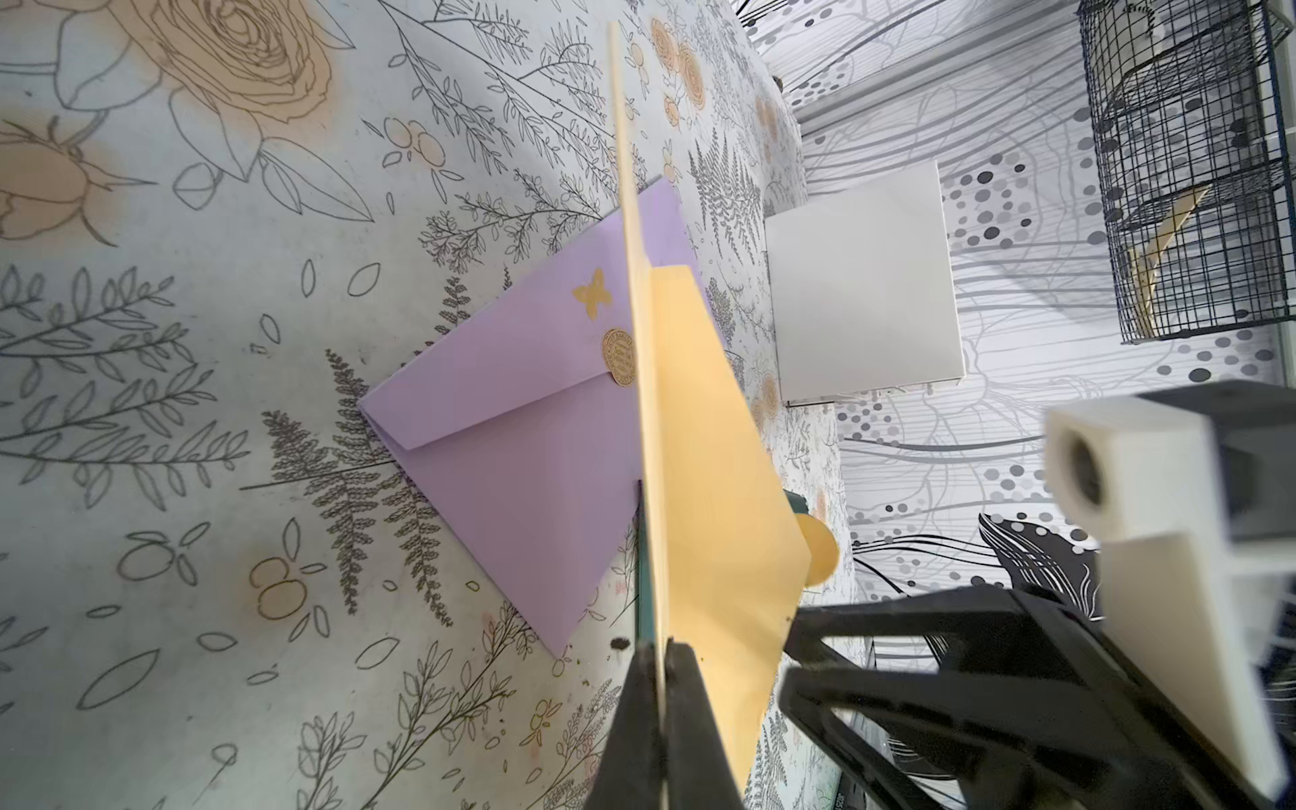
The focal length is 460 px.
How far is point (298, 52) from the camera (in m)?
0.115
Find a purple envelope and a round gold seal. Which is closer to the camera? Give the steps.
Purple envelope: pixel (506, 420), depth ≈ 15.9 cm
Round gold seal: pixel (618, 344), depth ≈ 21.9 cm
Comparison: 15.9 < 21.9
Closer: purple envelope
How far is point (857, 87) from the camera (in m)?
0.622
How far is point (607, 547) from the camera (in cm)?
19.8
